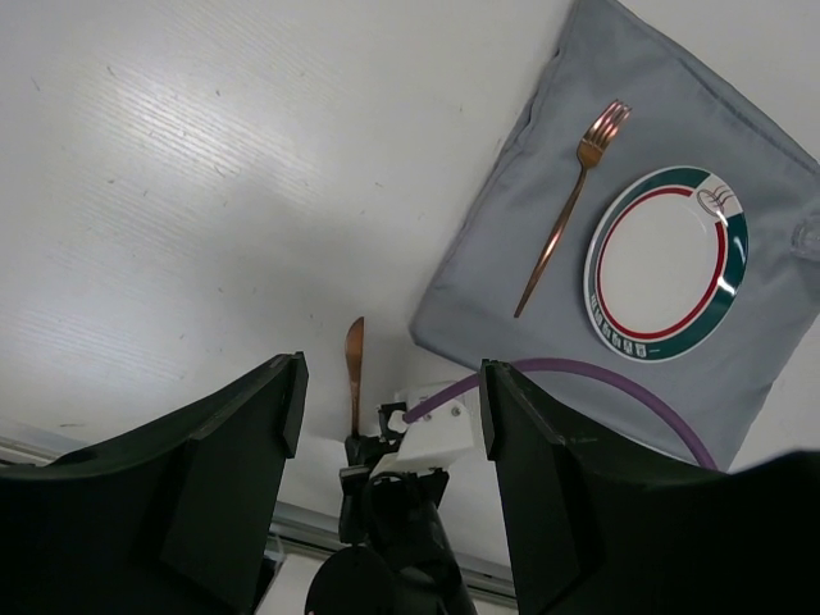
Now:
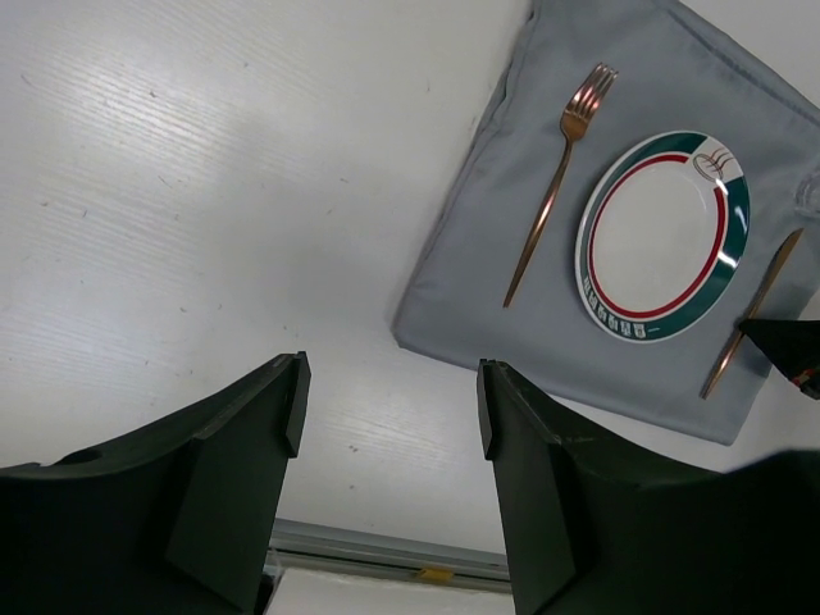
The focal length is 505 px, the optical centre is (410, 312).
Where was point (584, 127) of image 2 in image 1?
[599, 156]
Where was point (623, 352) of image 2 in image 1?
[625, 370]
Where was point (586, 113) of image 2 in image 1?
[601, 143]
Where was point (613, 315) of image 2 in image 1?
[616, 333]
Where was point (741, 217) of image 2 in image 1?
[739, 247]
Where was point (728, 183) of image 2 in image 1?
[728, 218]
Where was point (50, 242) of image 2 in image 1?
[109, 216]
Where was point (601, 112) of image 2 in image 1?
[615, 143]
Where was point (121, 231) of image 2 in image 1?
[173, 212]
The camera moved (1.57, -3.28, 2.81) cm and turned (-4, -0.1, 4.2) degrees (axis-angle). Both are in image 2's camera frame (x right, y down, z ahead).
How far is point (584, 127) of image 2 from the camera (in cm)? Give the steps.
In image 1: (599, 156)
Lens distortion: small
Without the rotation = (599, 156) rotated by (4, 0.1, -4.2) degrees = (591, 102)
Disparity in y = 102 - 127 = -25 px
Pixels from centre = 102 - 312 = -210 px
Depth = (focal length × move down - pixels from centre × move ahead) / disparity = (505 × (-3.28) - (-210) × 2.81) / (-25) = (-1656.4 - (-590.1)) / (-25) = -1066.3 / (-25) = 42.7 cm
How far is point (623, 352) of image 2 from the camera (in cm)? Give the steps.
In image 1: (625, 370)
Lens distortion: small
Without the rotation = (625, 370) rotated by (4, 0.1, -4.2) degrees = (627, 319)
Disparity in y = 319 - 352 = -33 px
Pixels from centre = 319 - 312 = 7 px
Depth = (focal length × move down - pixels from centre × move ahead) / disparity = (505 × (-3.28) - 7 × 2.81) / (-33) = (-1656.4 - 19.67) / (-33) = -1676.07 / (-33) = 50.8 cm
